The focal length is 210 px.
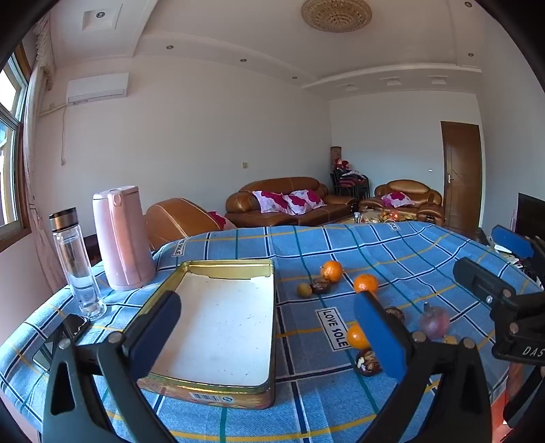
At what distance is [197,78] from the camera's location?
2.181 metres

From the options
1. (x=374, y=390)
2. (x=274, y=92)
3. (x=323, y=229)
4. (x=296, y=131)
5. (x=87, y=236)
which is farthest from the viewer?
(x=296, y=131)

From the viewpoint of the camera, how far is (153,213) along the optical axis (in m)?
1.543

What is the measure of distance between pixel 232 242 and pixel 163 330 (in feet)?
1.476

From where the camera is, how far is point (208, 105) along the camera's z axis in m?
2.411

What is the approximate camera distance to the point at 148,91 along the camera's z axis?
1819 mm

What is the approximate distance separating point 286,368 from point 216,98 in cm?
315.2

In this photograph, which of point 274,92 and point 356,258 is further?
point 274,92

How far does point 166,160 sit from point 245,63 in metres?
1.997

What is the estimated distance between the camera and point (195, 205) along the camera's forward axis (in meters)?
1.487

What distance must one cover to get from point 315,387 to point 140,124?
8.950 feet

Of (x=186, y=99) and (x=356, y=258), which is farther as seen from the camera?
(x=186, y=99)

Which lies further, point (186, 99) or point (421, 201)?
point (421, 201)

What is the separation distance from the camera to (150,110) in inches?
75.44

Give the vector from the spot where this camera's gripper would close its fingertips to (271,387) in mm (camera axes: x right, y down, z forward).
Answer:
(6, 113, 29)

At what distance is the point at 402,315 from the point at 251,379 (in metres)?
0.227

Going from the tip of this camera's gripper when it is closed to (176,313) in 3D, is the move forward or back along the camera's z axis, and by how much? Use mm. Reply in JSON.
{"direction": "back", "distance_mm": 34}

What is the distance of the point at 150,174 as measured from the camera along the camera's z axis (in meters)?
2.133

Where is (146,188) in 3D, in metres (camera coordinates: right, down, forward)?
(-1.417, -0.529, 2.141)

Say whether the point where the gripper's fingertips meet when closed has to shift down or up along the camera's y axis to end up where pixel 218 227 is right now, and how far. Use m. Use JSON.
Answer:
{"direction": "up", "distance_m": 0.069}

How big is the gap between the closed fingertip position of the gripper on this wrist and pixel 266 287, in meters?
0.274

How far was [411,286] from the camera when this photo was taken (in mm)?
332

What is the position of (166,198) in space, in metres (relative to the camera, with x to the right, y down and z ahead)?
(-1.228, -0.428, 2.334)

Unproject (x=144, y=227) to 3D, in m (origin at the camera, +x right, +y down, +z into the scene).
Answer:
(-0.299, -0.014, 0.448)

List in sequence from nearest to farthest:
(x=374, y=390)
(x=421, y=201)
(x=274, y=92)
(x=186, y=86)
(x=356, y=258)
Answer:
(x=374, y=390) → (x=356, y=258) → (x=186, y=86) → (x=421, y=201) → (x=274, y=92)

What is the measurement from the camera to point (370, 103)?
3.448 m

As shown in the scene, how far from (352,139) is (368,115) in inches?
27.49
